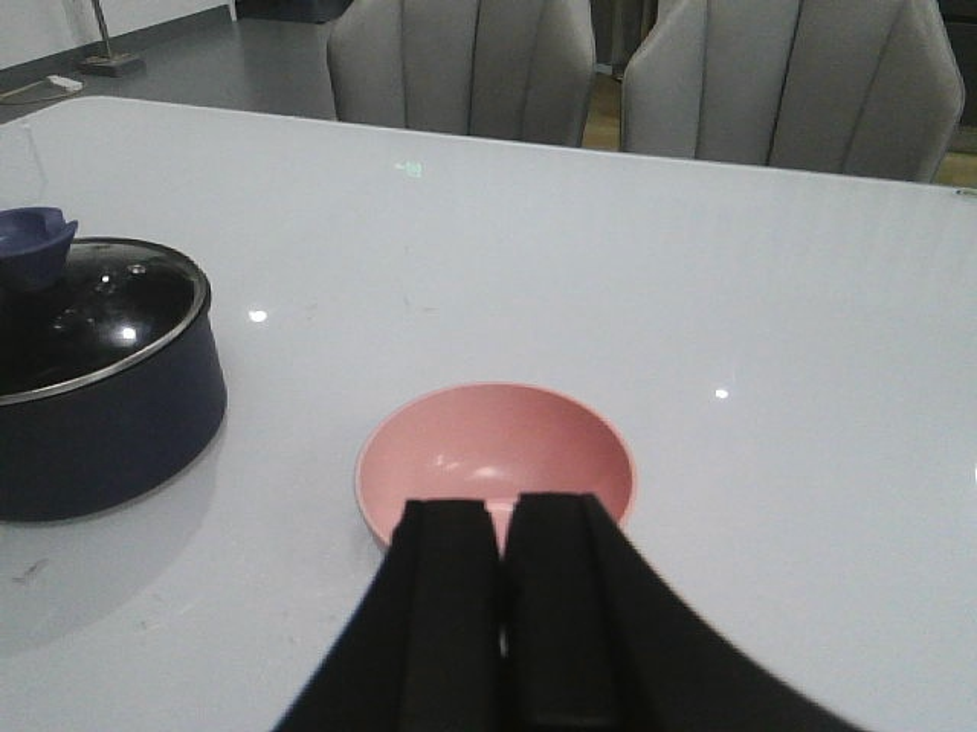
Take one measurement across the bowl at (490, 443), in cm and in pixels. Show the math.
Real size ≈ 13.0 cm
Edge pixels: (357, 465), (632, 465)
Size in pixels = 632 - 357 = 275 px
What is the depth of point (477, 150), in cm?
88.9
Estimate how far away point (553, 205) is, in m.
0.755
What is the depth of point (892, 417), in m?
0.480
